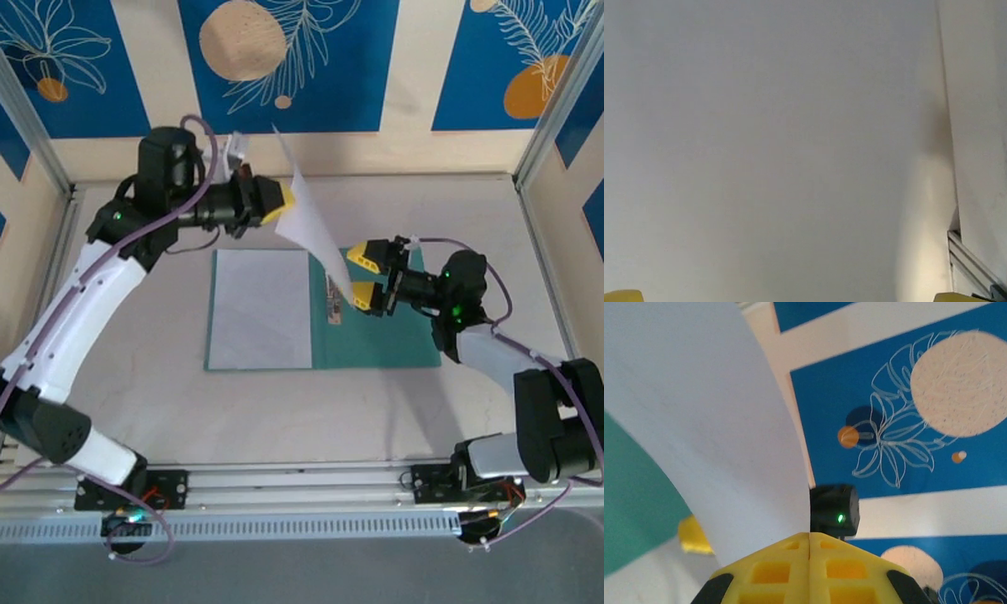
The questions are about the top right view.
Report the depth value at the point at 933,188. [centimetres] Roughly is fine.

79

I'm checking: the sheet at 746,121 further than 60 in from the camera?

No

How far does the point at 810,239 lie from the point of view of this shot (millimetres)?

771

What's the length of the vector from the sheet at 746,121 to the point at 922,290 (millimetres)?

534

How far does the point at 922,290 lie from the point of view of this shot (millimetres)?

814

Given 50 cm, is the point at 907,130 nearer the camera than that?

No

